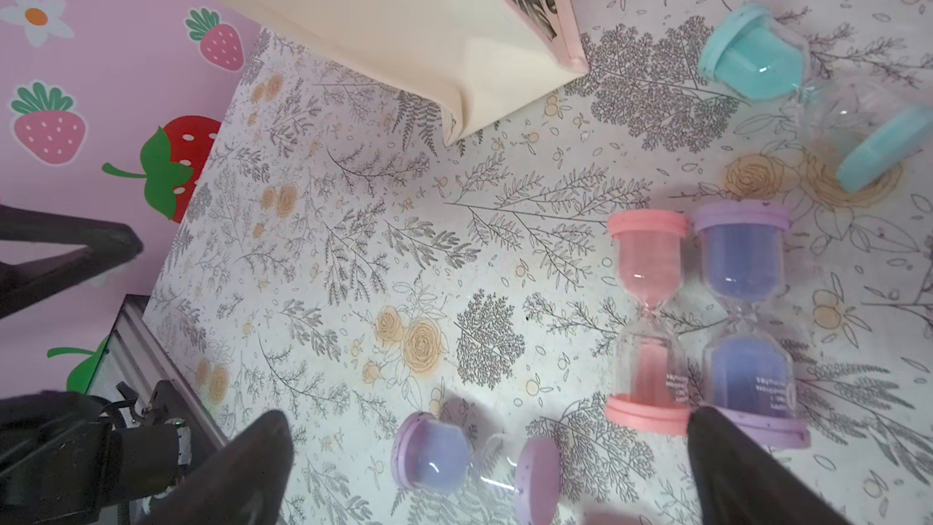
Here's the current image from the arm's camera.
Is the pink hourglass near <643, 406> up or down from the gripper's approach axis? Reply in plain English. Go down.
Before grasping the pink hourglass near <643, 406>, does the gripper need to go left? Nope
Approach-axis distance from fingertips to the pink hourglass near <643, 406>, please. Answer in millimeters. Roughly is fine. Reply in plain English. Roughly 72 mm.
